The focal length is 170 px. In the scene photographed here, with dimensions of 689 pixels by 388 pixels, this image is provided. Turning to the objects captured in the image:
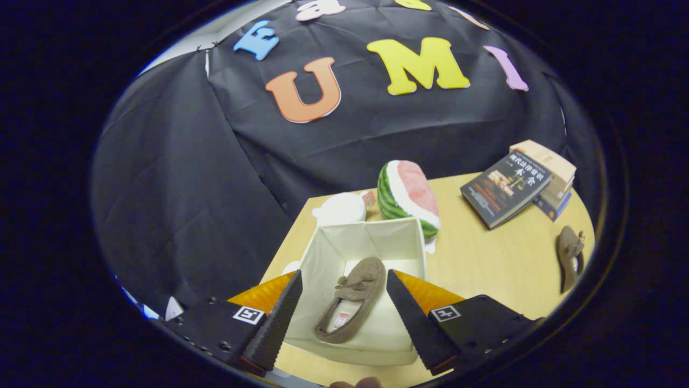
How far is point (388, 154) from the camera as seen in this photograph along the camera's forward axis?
701mm

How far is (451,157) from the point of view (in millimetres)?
638

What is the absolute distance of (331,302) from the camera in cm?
30.3

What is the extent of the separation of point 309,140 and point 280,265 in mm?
594

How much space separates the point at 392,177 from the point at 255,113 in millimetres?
726

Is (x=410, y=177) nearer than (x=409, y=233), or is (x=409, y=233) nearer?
(x=409, y=233)

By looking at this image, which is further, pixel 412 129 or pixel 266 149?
pixel 266 149

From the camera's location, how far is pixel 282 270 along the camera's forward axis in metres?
0.457

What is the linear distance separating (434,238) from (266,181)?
2.771 feet

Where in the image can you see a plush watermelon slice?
(409, 196)

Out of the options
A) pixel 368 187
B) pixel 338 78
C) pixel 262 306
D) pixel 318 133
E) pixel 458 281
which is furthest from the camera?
pixel 368 187

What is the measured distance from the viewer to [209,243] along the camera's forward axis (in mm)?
581

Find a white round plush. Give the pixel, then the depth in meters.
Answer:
[341,208], 0.473 meters

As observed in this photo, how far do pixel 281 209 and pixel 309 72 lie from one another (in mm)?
851

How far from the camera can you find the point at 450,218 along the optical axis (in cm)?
43.2

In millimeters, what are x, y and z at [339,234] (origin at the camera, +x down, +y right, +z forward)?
(85, -19, 341)

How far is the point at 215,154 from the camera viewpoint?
62.3 cm

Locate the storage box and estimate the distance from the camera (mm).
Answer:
[328, 253], 344 mm

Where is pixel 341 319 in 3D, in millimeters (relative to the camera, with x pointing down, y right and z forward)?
(284, -16, 263)

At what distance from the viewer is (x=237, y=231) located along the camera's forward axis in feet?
2.364

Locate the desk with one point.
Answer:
(484,259)
